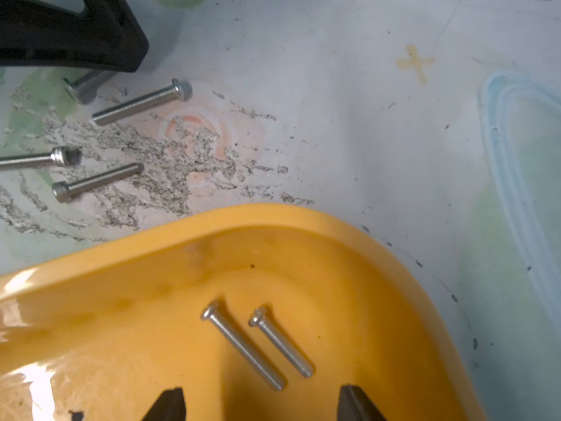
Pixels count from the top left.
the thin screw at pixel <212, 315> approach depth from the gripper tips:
40 millimetres
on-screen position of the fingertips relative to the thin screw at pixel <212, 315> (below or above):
below
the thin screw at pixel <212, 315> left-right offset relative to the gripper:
18 millimetres left
